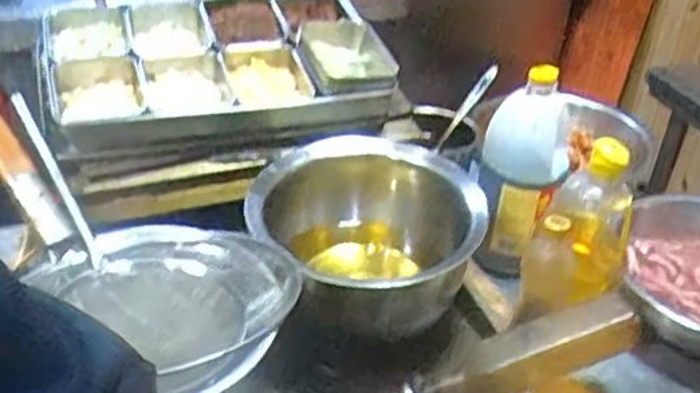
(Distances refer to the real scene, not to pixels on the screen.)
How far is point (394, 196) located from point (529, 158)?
0.598 ft

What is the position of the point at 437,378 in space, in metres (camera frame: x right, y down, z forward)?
(0.094, 0.195, 0.831)

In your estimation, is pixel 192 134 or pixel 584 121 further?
pixel 584 121

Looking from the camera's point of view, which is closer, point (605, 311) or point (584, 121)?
point (605, 311)

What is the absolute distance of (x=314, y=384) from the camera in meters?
0.85

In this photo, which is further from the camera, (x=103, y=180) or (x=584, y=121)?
(x=584, y=121)

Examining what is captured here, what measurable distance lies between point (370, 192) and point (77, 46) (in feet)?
1.44

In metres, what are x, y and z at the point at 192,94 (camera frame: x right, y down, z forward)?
(-0.207, -0.134, 1.028)

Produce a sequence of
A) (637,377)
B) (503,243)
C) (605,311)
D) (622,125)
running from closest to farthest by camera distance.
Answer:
(605,311) < (637,377) < (503,243) < (622,125)

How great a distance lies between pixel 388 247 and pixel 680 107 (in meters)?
0.97

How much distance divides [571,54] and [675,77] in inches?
20.06

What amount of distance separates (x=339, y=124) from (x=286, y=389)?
1.197 feet

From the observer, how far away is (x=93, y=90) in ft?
3.32

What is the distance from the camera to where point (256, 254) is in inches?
32.92

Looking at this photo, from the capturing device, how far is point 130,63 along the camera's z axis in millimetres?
1030

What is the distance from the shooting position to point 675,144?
1.76 m

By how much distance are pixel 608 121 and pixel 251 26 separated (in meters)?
0.60

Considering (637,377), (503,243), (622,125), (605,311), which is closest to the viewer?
(605,311)

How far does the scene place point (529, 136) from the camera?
99.6 cm

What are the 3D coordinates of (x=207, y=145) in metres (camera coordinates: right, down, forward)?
(-0.178, -0.063, 0.972)

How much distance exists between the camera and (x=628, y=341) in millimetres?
824

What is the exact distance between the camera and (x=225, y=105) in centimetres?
98.5

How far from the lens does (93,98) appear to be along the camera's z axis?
39.68 inches
